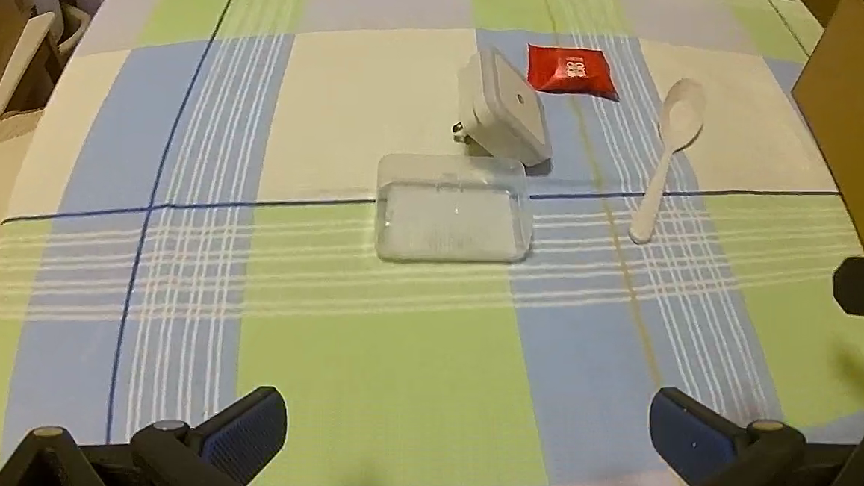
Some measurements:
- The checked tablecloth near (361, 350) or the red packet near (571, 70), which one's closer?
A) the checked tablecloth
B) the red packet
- A
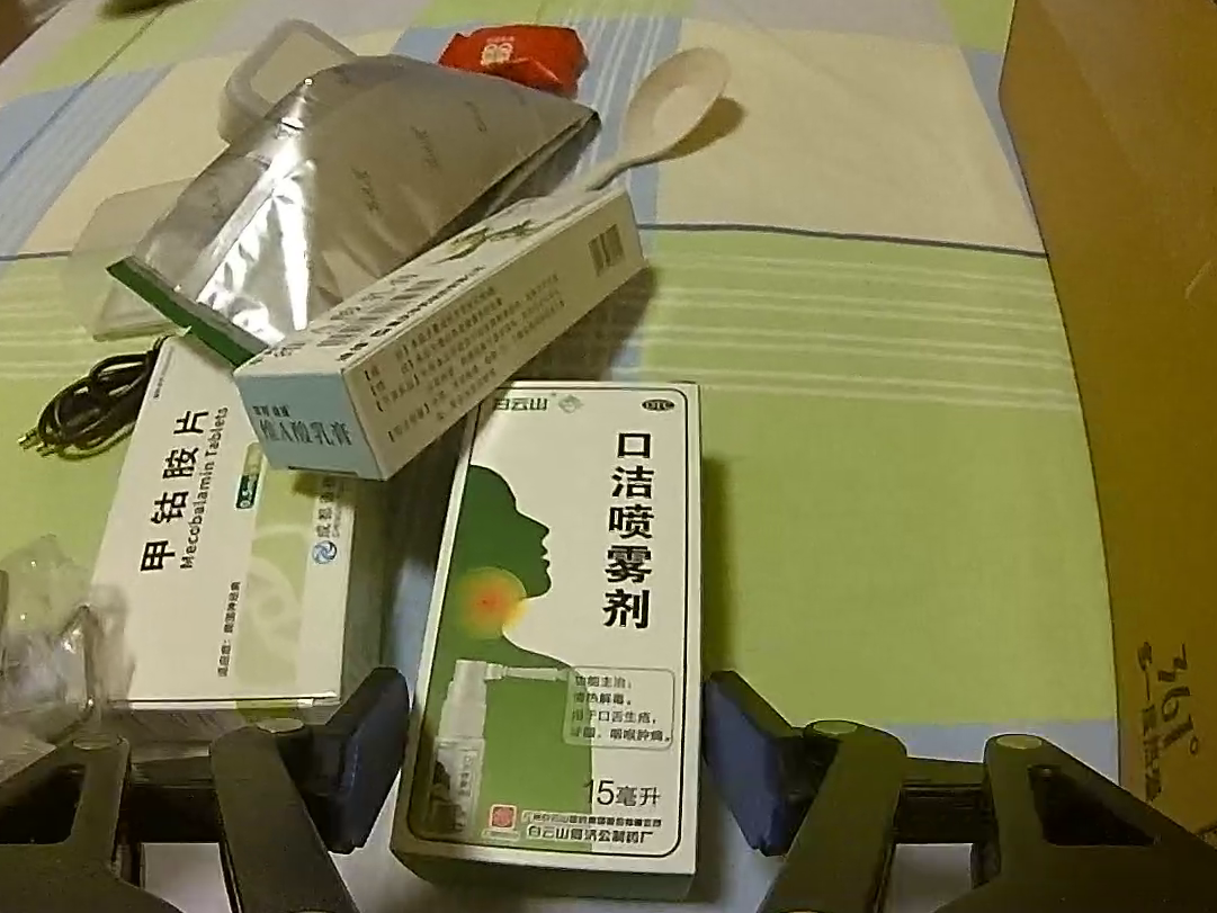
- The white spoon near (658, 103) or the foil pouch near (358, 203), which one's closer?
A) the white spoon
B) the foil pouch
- B
